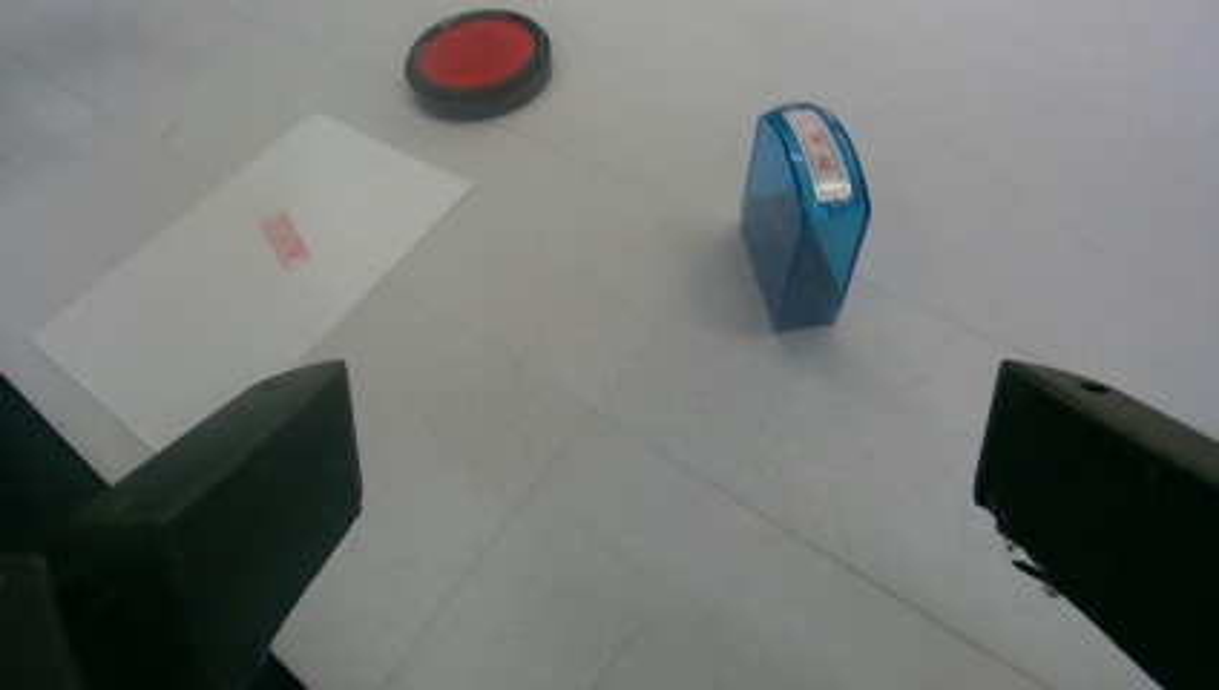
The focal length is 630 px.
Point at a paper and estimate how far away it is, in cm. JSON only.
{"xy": [208, 314], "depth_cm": 23.9}
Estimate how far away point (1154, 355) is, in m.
0.194
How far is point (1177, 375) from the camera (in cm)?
19.0
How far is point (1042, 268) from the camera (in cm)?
21.5
